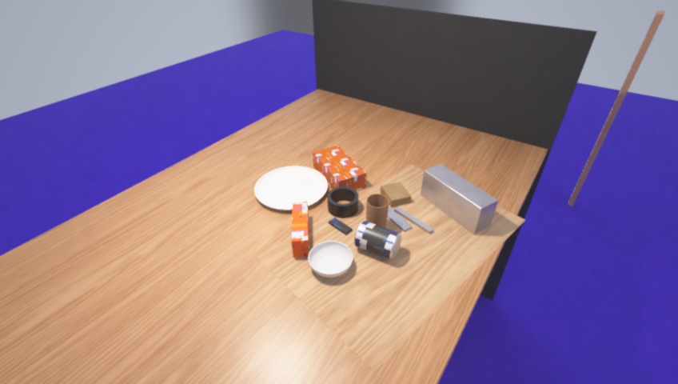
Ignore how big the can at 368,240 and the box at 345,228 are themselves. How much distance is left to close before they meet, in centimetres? 4.1 cm
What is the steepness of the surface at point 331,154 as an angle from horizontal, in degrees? 0°
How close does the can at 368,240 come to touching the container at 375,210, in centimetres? 1.7 cm
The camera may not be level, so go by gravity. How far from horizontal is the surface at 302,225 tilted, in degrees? 0°
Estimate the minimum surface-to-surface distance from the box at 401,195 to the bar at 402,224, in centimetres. 0.9 cm
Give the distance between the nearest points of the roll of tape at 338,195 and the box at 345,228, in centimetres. 1.0 cm
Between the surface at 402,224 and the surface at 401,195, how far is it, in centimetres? 11.3 cm
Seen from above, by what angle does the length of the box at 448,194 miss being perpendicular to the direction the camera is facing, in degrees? 58°
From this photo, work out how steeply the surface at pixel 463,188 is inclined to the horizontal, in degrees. 0°
